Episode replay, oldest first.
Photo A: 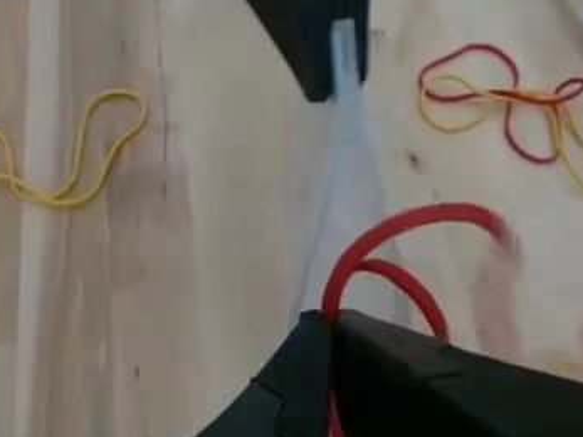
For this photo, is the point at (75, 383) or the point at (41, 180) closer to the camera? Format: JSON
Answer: {"answer": "point at (75, 383)"}
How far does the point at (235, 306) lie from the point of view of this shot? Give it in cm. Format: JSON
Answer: {"answer_cm": 26.9}
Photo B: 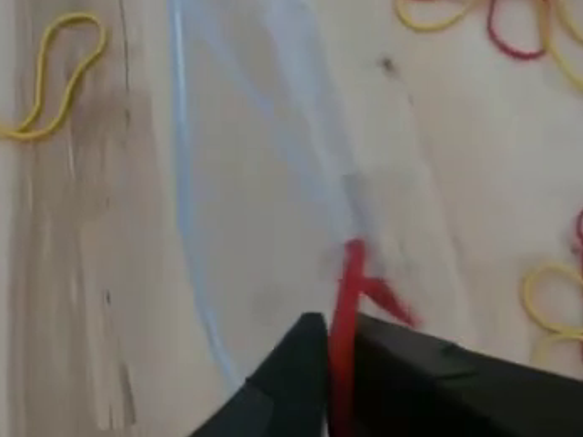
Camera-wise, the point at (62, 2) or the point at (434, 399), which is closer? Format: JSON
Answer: {"answer": "point at (434, 399)"}
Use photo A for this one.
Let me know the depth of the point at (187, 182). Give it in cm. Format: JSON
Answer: {"answer_cm": 29.7}
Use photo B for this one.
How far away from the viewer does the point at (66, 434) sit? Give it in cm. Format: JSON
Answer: {"answer_cm": 23.5}
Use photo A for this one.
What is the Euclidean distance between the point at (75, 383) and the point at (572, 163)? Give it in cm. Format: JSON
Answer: {"answer_cm": 29.7}
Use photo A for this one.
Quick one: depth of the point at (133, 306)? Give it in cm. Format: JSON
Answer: {"answer_cm": 26.4}
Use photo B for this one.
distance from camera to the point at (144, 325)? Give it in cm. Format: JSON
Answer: {"answer_cm": 25.2}
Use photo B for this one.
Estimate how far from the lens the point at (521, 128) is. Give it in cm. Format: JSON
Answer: {"answer_cm": 28.8}
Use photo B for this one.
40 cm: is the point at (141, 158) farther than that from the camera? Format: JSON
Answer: {"answer": false}
